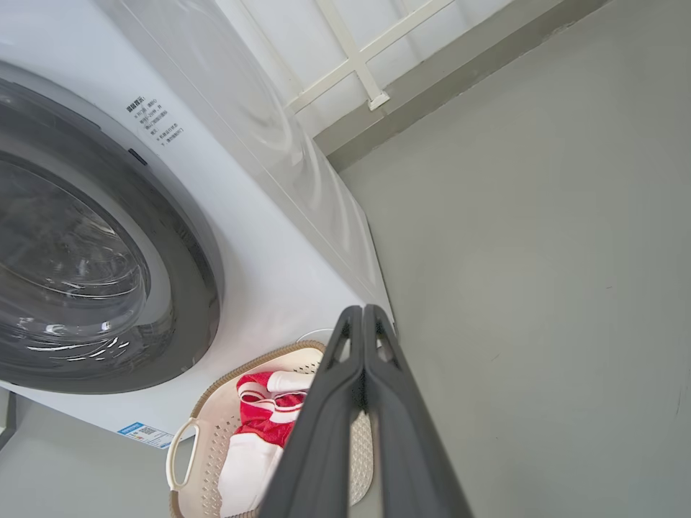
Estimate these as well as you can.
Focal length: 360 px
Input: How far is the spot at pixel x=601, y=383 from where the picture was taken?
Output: ~40.2 centimetres
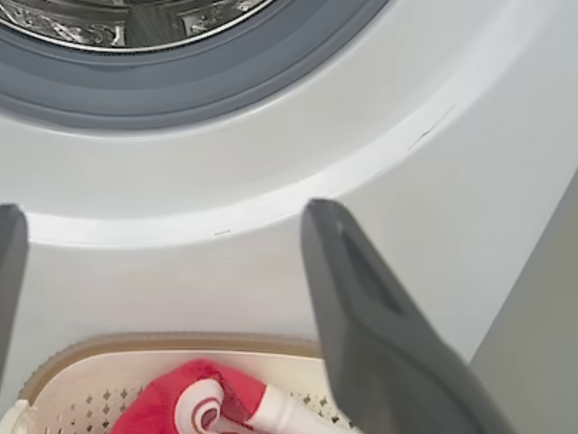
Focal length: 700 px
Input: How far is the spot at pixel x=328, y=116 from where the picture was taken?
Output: ~42.4 centimetres
